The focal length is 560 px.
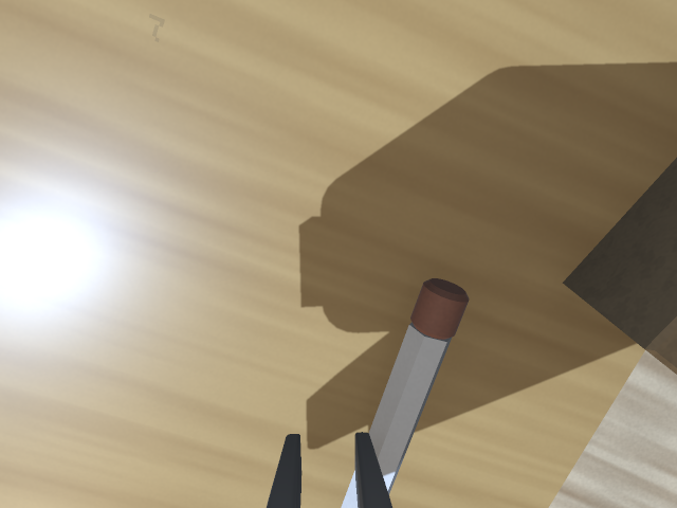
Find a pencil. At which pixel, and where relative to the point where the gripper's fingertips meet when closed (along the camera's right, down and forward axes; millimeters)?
[413, 376], offset (16, -17, -6)

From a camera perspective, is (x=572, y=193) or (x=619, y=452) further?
(x=619, y=452)

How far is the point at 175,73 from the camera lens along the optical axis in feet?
0.314

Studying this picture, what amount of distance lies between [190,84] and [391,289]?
0.053 meters

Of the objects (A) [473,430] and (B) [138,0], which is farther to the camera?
(A) [473,430]

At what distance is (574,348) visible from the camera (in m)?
0.118

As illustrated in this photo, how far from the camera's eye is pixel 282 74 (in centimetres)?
9.7

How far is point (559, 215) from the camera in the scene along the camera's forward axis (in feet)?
0.356

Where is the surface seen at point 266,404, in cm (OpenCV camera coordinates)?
(-1.5, 3.1, 11.7)

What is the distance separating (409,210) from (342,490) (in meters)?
0.065

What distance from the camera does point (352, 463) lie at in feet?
0.404

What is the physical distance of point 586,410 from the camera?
12.3 cm

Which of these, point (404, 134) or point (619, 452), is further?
point (619, 452)

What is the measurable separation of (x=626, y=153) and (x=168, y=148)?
0.084 metres

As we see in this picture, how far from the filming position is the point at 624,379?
121 millimetres

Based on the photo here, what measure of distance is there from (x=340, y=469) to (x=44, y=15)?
0.104 metres

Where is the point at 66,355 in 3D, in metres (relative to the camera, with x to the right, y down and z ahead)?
(-0.053, 0.020, 0.110)

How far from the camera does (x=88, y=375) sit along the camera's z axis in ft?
0.368
